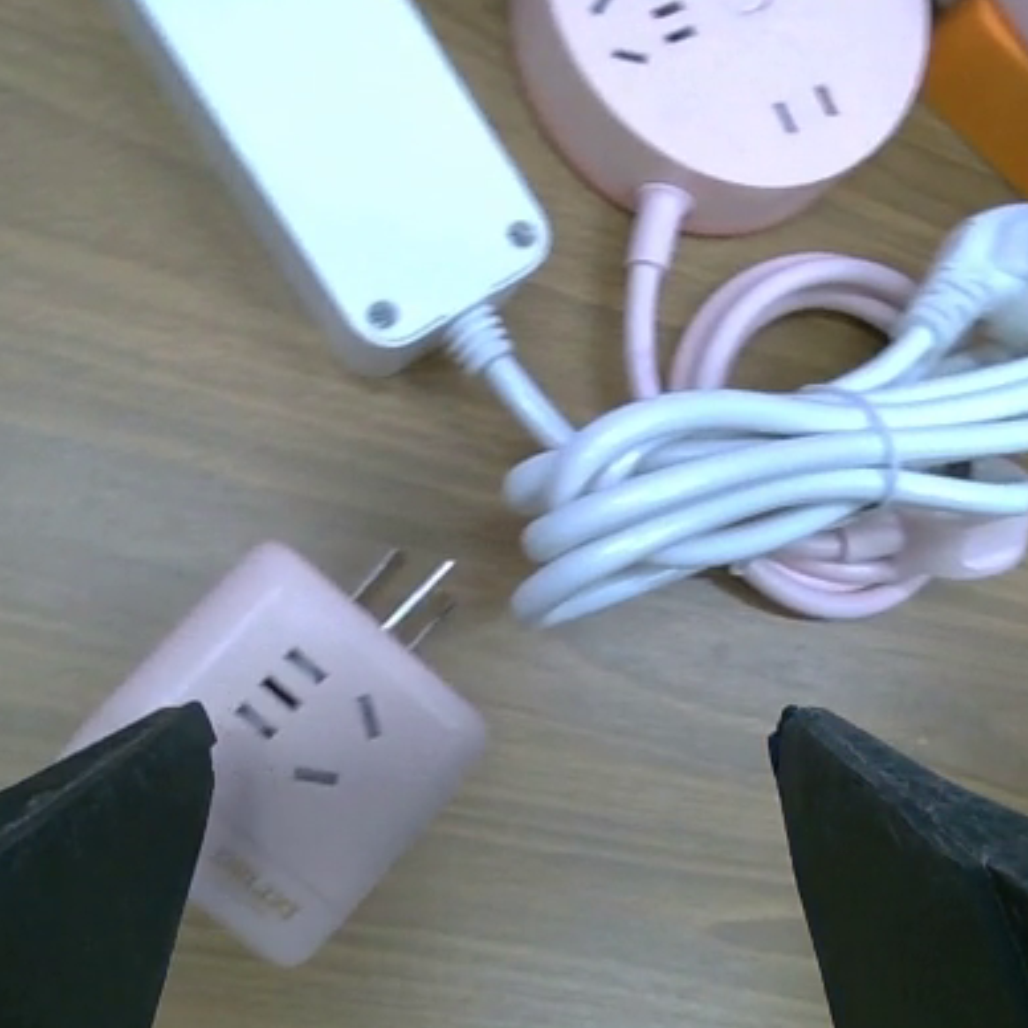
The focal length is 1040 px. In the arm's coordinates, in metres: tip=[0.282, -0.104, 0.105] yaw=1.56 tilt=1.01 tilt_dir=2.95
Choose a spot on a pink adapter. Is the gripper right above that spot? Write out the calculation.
Pink adapter: pixel (295, 761)
Going straight down, the gripper lands at: (443, 727)
Gap right in the image ~ -0.026 m
Gap up in the image ~ -0.005 m
Image right, in the arm's axes = (cos(yaw), sin(yaw)) = (cos(1.56), sin(1.56)) = (0.011, 1.000)
Image up, in the arm's axes = (-sin(yaw), cos(yaw)) = (-1.000, 0.011)
Move = gap right * image right + gap up * image up = -0.026 * (0.011, 1.000) + (-0.005) * (-1.000, 0.011) = (0.005, -0.026) m
Target = tip + move = (0.282, -0.104) + (0.005, -0.026) = (0.287, -0.130) m
Length of the move = sqrt(0.005**2 + (-0.026)**2) = 0.026 m
Lined up (within 0.02 m)? 0.026 >= 0.02, so no
